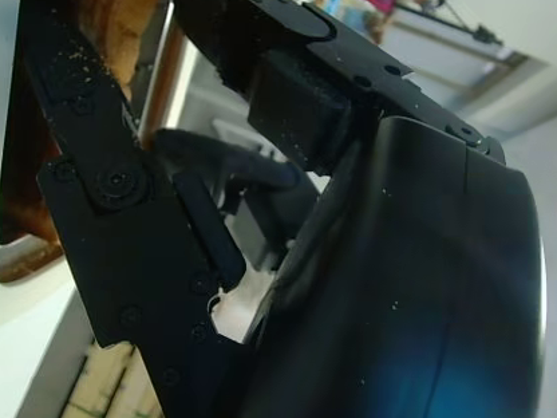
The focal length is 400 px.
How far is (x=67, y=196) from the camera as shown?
73 millimetres

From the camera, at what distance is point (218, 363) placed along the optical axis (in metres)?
0.068

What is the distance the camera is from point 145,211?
0.242 ft

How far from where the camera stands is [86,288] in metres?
0.070

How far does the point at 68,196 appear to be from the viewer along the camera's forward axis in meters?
0.073

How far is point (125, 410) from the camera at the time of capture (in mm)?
2491
